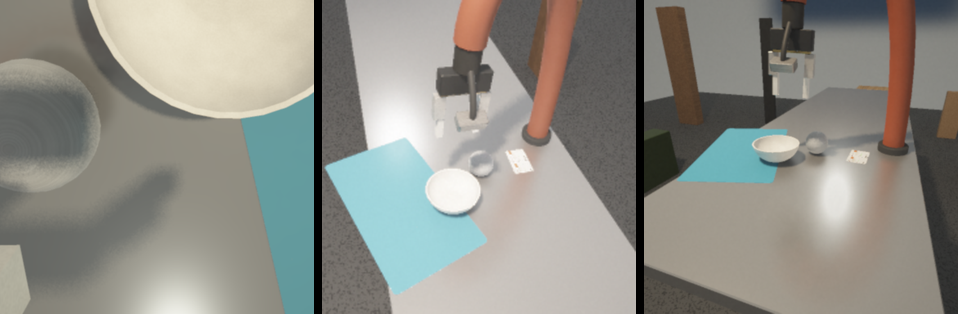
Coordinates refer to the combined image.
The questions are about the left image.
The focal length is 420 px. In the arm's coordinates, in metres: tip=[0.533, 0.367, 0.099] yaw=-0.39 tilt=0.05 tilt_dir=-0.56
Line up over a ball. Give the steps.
Ball: pixel (28, 125)
Spot straight below the gripper: (182, 92)
Gap right in the image ≈ -0.067 m
Gap up in the image ≈ 0.003 m
Image right, in the arm's axes = (cos(yaw), sin(yaw)) = (cos(-0.39), sin(-0.39)) = (0.925, -0.380)
Image up, in the arm's axes = (-sin(yaw), cos(yaw)) = (0.380, 0.925)
Move = gap right · image right + gap up · image up = -0.067 · (0.925, -0.380) + 0.003 · (0.380, 0.925) = (-0.061, 0.028) m
Target = tip + move = (0.533, 0.367) + (-0.061, 0.028) = (0.472, 0.395) m
Length of the move = √((-0.061)² + 0.028²) = 0.067 m
Lined up before the move (within 0.02 m)? 0.067 ≥ 0.02, so no
